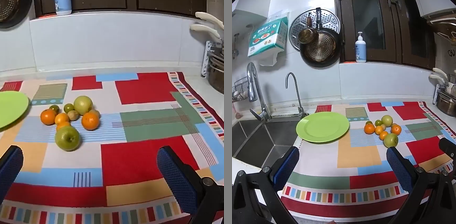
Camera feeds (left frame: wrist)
- width of the green apple at (67, 138): 2 inches
- the patterned cloth at (145, 85) camera range: 21 inches
- Euclidean distance the patterned cloth at (145, 85) to the yellow-green apple at (83, 104): 10 inches
- distance from camera to the yellow-green apple at (83, 104): 16 inches
